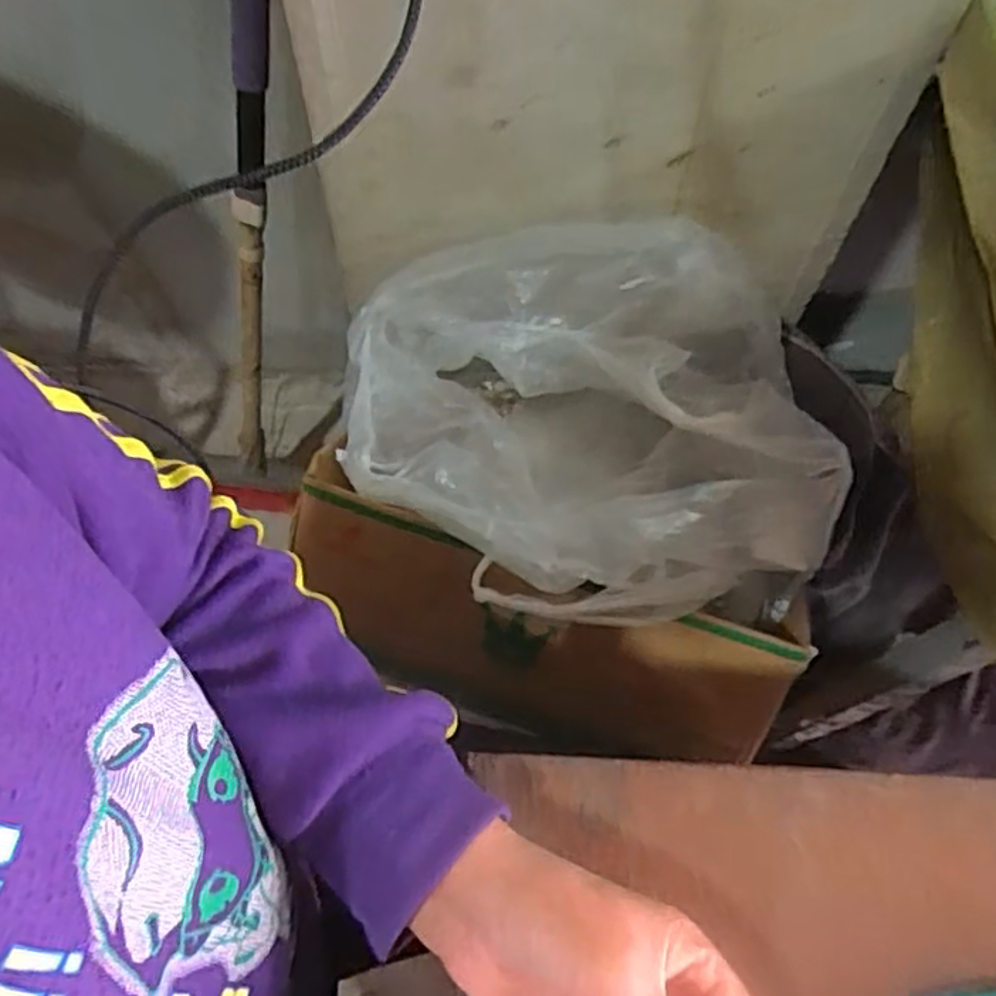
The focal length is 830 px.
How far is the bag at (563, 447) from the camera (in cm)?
64.8
